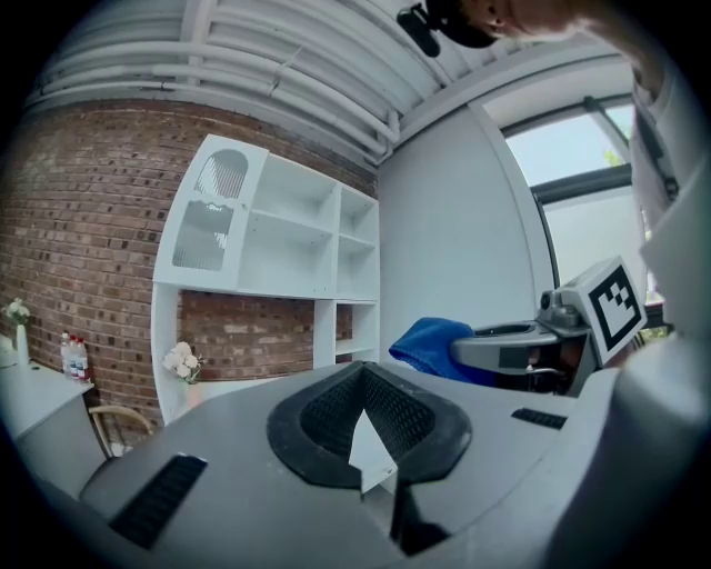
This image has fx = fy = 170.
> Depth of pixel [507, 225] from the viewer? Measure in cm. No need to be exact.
70 centimetres
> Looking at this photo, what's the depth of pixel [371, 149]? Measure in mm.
1151 millimetres
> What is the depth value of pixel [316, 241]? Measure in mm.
881 millimetres
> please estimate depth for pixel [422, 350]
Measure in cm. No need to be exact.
15 centimetres
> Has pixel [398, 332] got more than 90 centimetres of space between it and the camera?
yes
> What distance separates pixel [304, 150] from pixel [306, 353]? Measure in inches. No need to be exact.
57 inches
